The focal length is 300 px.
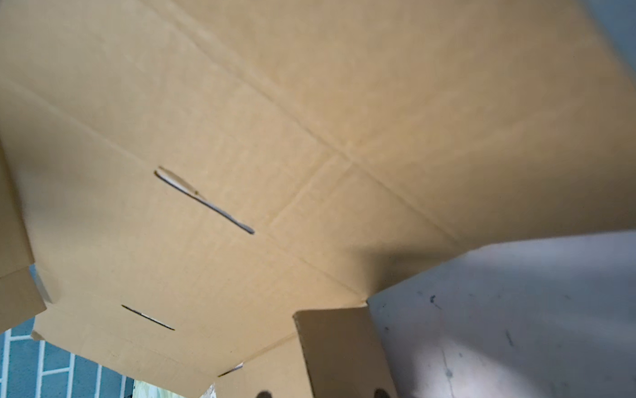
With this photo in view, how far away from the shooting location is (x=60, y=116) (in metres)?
0.101

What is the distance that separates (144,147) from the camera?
10.3 cm

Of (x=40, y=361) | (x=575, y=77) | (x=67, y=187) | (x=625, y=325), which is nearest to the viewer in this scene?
(x=575, y=77)

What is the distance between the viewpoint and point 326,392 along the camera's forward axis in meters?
0.087

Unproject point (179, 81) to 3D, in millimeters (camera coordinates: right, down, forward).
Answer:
(-36, -28, 82)

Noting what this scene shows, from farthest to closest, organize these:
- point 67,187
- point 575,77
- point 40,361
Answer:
point 40,361 → point 67,187 → point 575,77

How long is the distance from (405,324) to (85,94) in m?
0.136

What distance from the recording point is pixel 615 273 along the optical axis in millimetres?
81

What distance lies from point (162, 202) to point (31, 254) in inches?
4.83

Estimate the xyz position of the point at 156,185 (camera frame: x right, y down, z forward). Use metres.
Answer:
(-0.061, -0.004, 0.115)

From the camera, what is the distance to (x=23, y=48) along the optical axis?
0.085 metres

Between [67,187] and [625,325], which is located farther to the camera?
[67,187]

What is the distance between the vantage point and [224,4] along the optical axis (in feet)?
0.222

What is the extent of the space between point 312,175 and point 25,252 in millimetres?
184

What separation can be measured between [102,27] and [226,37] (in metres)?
0.031

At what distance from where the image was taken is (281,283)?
0.458ft

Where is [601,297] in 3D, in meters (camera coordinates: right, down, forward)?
(0.078, 0.026, 0.083)

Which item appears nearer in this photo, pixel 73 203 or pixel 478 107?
pixel 478 107

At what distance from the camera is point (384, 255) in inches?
4.59

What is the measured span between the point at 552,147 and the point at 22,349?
68.9cm

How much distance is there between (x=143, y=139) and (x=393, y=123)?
3.13 inches

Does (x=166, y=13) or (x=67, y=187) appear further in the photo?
(x=67, y=187)

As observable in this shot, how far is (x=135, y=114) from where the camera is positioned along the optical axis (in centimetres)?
9.4
